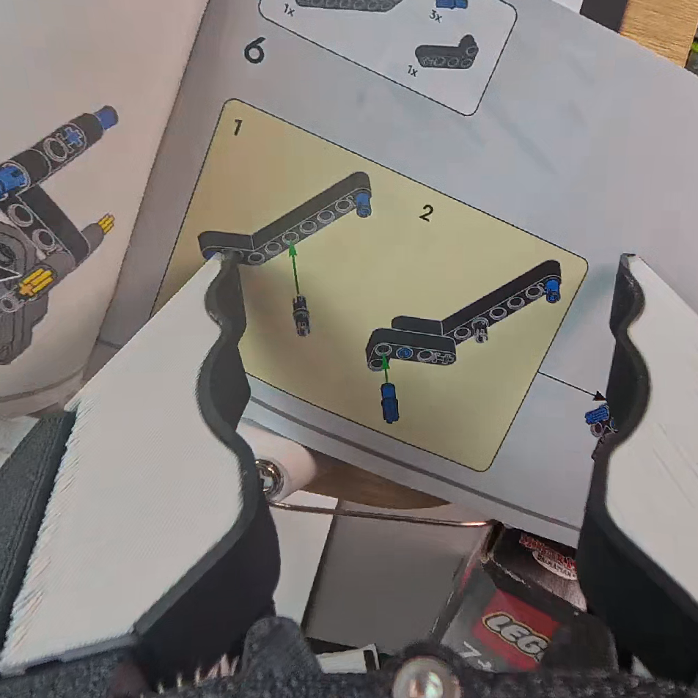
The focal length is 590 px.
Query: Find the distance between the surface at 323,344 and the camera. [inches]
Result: 6 inches
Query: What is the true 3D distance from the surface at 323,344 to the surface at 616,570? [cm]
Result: 10 centimetres
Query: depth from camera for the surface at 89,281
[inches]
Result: 6 inches
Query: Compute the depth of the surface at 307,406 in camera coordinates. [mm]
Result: 161 millimetres
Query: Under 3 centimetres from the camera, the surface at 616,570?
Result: no
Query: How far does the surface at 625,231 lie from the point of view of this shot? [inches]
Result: 5 inches
